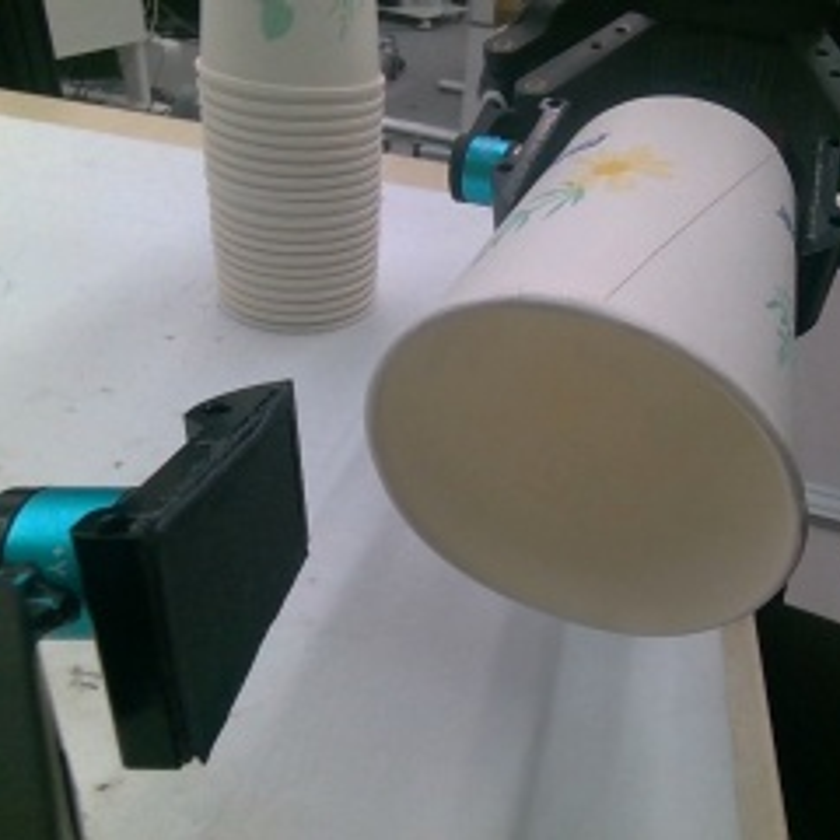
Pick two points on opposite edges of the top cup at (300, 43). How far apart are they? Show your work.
Real span ≈ 6.4 cm
Edges: (201, 43), (376, 43)
Apparent span = 376 - 201 = 175 px
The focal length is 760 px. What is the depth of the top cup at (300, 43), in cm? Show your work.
Depth = focal length * real span / apparent span = 760 * 6.4 / 175 = 27.8 cm
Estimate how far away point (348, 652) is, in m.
0.203
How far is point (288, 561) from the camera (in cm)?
9.9
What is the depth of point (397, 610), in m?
0.217
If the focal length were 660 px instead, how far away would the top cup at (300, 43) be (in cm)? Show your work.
Depth = focal length * real span / apparent span = 660 * 6.4 / 175 = 24.1 cm
